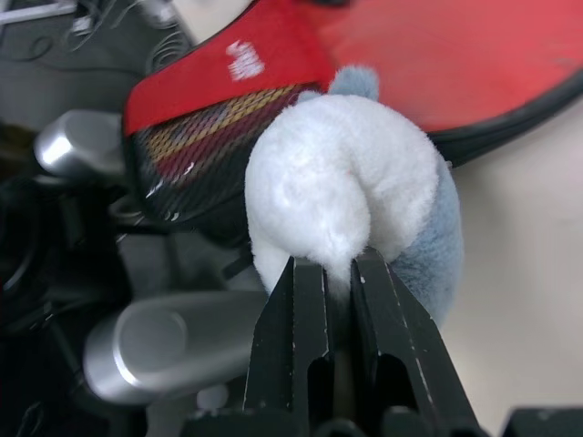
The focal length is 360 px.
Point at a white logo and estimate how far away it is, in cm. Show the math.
Location: (248, 66)
Endpoints: (229, 67), (256, 53)
Span in the image = √((256 − 229)² + (67 − 53)²) = 30 px
Real span ≈ 1.7 cm
Distance = focal length × real span / span in the image = 360 × 1.7 / 30 = 20.4 cm
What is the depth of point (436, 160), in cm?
10.5
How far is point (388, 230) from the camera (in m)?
0.097
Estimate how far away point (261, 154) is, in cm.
9.6
